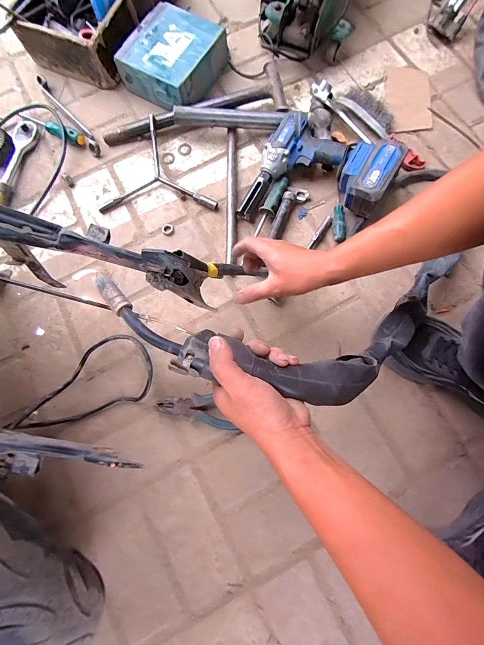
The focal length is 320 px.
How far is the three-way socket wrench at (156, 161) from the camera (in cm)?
63.0
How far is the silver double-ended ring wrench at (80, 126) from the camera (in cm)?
68.2
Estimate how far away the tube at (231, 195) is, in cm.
62.2
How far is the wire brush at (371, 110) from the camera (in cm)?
65.1
